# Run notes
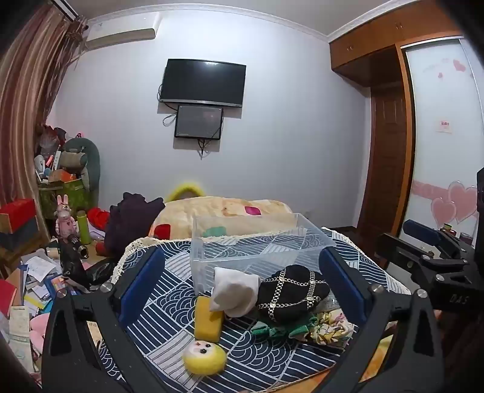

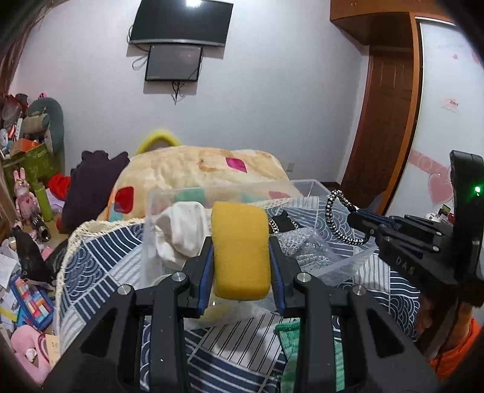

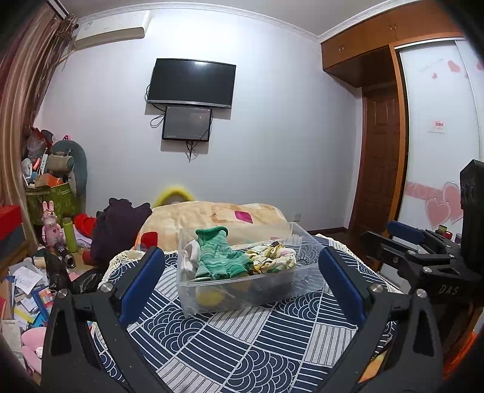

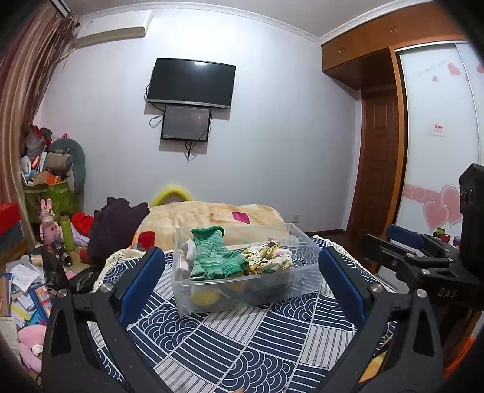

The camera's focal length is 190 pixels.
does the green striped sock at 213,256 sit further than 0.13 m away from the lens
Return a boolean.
True
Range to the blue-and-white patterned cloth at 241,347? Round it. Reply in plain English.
Estimated at 0.2 m.
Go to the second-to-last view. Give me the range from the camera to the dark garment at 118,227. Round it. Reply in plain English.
Maybe 0.6 m.
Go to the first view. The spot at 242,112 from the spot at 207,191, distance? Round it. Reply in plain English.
Approximately 0.8 m.
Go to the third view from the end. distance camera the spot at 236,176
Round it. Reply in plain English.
Estimated at 0.7 m.
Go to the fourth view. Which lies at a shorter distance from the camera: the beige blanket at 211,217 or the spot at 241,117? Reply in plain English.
Looks like the beige blanket at 211,217.
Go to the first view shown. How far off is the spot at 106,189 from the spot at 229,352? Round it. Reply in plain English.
Straight line: 1.8 m.
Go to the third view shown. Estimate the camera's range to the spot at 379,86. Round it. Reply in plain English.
1.6 m.
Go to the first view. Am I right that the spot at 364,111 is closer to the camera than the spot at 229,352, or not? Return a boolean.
False
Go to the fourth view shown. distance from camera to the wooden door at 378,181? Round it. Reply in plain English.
Around 1.8 m.
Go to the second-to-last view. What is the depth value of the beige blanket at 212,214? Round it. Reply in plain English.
Roughly 0.8 m from the viewpoint.
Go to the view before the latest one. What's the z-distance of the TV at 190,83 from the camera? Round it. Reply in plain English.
That's 1.3 m.
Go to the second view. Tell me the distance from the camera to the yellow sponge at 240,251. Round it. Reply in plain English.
Estimated at 0.1 m.
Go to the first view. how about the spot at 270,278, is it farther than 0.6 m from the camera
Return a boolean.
False
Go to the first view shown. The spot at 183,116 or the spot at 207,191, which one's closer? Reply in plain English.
It's the spot at 183,116.
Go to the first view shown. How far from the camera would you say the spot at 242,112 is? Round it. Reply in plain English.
Close to 1.6 m.
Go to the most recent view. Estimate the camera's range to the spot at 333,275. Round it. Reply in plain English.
Maybe 0.1 m.
